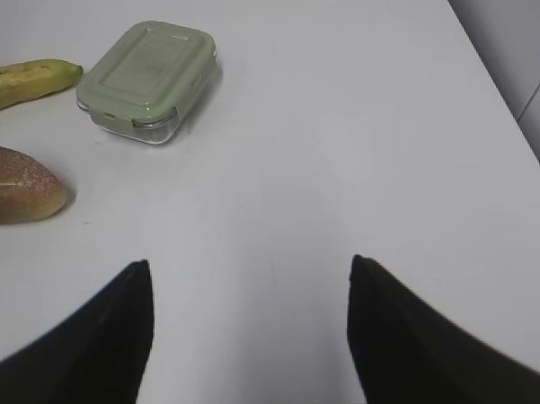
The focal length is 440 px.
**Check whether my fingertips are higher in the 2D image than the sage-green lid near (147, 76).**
No.

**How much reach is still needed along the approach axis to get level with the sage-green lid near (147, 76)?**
0.340 metres.

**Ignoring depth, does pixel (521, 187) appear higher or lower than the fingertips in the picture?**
Higher.

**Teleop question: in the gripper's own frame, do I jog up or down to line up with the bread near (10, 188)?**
Down.

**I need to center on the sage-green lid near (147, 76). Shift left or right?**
Left.

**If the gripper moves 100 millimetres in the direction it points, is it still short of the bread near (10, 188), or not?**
Yes.

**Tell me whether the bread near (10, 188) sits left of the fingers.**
Yes.

